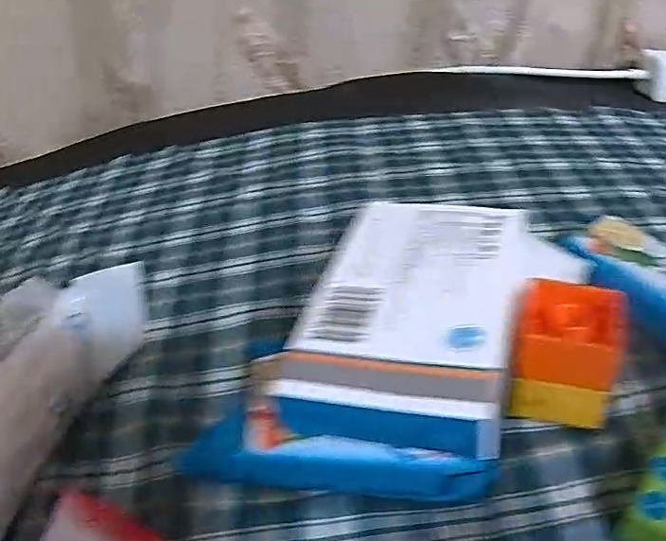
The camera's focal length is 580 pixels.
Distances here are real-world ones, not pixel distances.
What's the as-the-crow-flies distance from the spot at pixel (154, 206) to the spot at pixel (261, 133)? About 4.4 inches
Distance from camera to the spot at pixel (154, 206): does it exceed 6 inches? Return a boolean. True
Can you tell how far the spot at pixel (302, 221) is from the camera? About 12.5 inches
Identify the one closer to the camera: the spot at pixel (261, 534) or the spot at pixel (233, 162). The spot at pixel (261, 534)
Give me the range from the camera to the spot at pixel (279, 168). About 14.9 inches
Where along the depth axis is the spot at pixel (357, 113), counting from the camera? About 17.6 inches
What's the camera depth reading for the spot at pixel (261, 133)? About 17.1 inches
